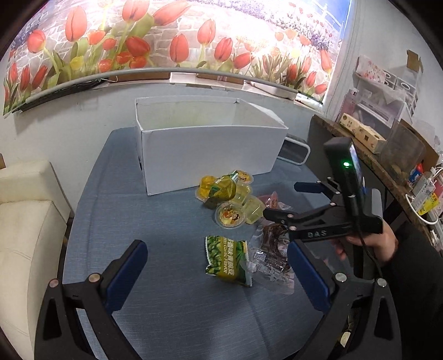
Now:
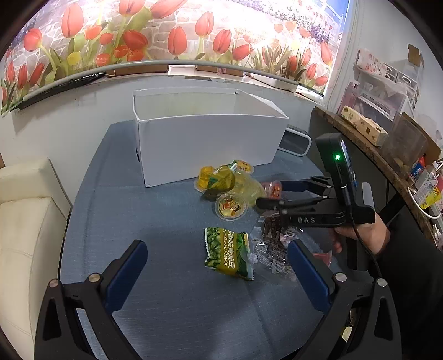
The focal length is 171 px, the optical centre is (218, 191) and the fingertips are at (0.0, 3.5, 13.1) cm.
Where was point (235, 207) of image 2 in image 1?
[235, 216]
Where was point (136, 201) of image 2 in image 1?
[138, 209]
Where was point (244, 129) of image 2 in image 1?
[244, 140]
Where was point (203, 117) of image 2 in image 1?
[205, 128]
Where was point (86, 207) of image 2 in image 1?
[89, 213]
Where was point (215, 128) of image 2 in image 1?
[216, 139]
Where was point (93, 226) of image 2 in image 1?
[95, 233]
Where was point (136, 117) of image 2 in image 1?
[139, 127]
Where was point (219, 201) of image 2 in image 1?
[219, 210]
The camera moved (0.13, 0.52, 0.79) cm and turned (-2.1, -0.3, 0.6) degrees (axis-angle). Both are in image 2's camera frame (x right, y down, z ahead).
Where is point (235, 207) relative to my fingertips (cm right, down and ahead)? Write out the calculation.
In image 1: (235, 216)
Lens distortion: small
With the camera's turn undone = (235, 216) rotated by (2.1, 0.3, -0.6) degrees = (236, 209)
Parallax in y = 209 - 207 = 2 px, too small to triangulate
Depth by eye ≈ 24.7 cm
Right of the camera = (x - centre x) × depth / focal length = (235 - 218) × 24.7 / 171 = 2.5 cm
Down from the camera = (y - centre y) × depth / focal length = (207 - 191) × 24.7 / 171 = 2.3 cm
Offset = (right, down, depth) - fingertips = (2.5, 2.3, 24.7) - (0.0, 3.5, 13.1) = (2.5, -1.2, 11.6) cm
Between the fingers? no
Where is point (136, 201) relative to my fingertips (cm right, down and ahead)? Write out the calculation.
In image 1: (138, 209)
Lens distortion: small
With the camera's turn undone = (138, 209) rotated by (2.1, 0.3, -0.6) degrees = (140, 203)
Parallax in x = 140 - 136 = 4 px, too small to triangulate
Depth by eye ≈ 24.7 cm
Right of the camera ≈ -12.9 cm
Down from the camera ≈ 1.6 cm
Offset = (right, down, depth) - fingertips = (-12.9, 1.6, 24.7) - (0.0, 3.5, 13.1) = (-12.9, -1.9, 11.6) cm
Between the fingers? no
